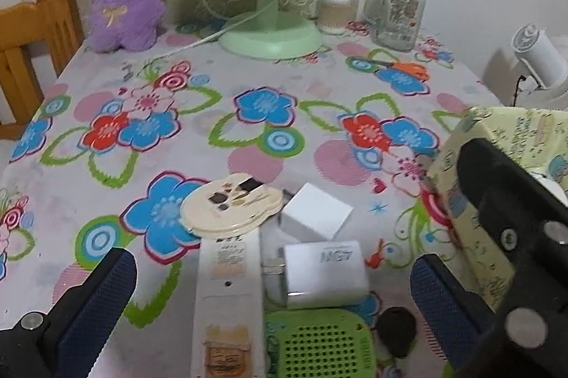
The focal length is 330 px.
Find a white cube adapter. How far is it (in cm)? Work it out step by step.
Location: (314, 212)
Opposite edges: (288, 201), (337, 233)
Span in the image = √((337 − 288)² + (233 − 201)²) = 59 px
Real span ≈ 4.6 cm
Distance = focal length × real span ÷ span in the image = 330 × 4.6 ÷ 59 = 25.7 cm
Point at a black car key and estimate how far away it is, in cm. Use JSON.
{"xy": [397, 334], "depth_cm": 19.8}
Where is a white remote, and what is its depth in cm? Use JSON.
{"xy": [225, 311], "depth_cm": 18.8}
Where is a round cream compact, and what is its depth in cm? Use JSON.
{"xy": [231, 201], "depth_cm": 25.6}
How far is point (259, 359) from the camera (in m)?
0.162
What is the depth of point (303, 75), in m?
0.445
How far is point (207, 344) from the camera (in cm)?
17.1
